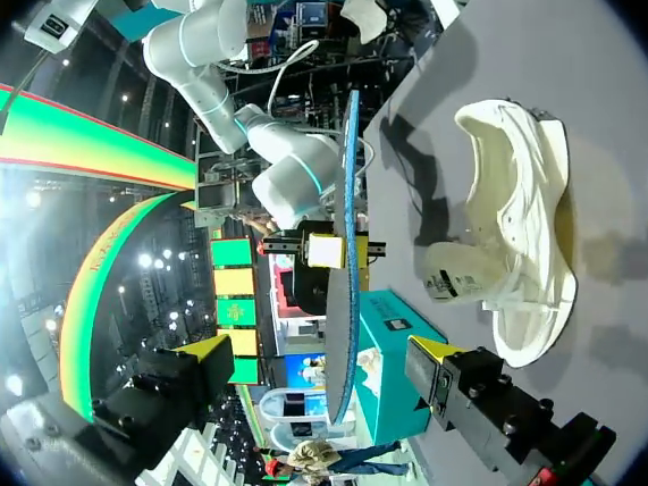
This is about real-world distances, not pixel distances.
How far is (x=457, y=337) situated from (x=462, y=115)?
1.216 feet

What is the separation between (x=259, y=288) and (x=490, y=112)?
7.23 m

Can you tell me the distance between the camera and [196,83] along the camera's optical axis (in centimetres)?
37.6

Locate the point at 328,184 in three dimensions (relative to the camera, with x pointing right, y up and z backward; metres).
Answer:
(0.008, 0.108, -0.435)

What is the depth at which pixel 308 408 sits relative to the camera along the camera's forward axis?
17.022 ft

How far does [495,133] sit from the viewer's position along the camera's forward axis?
0.18 metres

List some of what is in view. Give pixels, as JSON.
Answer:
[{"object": "insole", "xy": [341, 277]}]

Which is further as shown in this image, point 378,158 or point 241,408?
point 241,408

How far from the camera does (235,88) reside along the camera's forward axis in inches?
80.93

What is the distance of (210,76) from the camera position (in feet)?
1.28

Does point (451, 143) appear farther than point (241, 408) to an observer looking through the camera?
No

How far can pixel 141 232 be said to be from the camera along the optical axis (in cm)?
393.8

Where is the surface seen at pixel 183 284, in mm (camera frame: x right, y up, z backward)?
(-4182, -1181, -6188)

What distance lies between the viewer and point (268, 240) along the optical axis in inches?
10.00

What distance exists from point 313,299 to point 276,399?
21.739ft

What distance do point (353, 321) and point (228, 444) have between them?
26.373ft

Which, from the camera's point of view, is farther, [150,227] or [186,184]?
[186,184]

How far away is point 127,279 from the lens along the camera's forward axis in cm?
396.1
